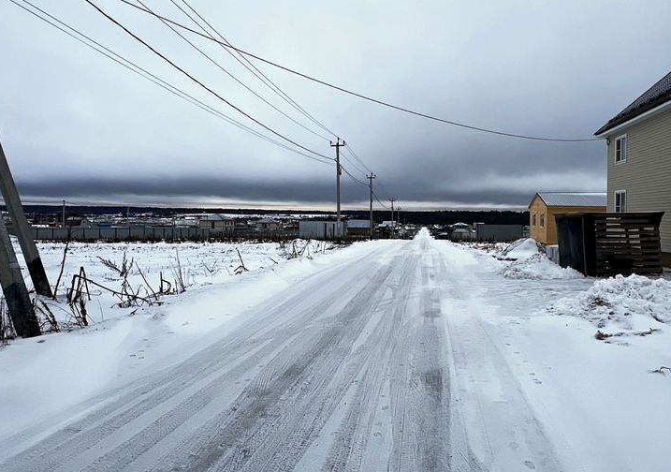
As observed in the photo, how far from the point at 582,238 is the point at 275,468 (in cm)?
1310

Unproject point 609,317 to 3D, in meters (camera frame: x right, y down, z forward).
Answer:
(4.24, 1.25, 7.04)

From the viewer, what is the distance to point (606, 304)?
7.87 metres

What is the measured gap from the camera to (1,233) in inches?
259

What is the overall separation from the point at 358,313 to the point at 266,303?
1919mm

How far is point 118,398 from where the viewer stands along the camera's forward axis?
452 centimetres

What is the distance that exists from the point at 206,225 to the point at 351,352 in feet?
233

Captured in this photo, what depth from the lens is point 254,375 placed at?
510cm

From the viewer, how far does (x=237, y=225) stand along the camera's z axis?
220 feet

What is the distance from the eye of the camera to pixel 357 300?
943cm

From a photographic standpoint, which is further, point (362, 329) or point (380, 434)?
point (362, 329)

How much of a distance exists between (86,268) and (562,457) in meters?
15.2

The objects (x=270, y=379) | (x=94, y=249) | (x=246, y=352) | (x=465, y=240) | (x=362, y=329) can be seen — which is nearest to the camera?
(x=270, y=379)

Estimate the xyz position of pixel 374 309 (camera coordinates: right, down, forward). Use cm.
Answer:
(74, 130, 849)

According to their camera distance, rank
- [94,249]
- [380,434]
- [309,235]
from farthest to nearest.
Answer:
1. [309,235]
2. [94,249]
3. [380,434]

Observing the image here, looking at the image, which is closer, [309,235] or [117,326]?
[117,326]

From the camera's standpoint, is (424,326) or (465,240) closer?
(424,326)

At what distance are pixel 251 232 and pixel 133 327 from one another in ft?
155

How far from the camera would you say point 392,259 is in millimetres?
20046

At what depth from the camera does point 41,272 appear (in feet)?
29.2

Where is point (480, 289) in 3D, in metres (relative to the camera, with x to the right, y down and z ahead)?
(3.48, 1.25, 10.98)

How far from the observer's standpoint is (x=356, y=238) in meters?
48.5

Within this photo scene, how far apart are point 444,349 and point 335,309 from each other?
2.90 meters
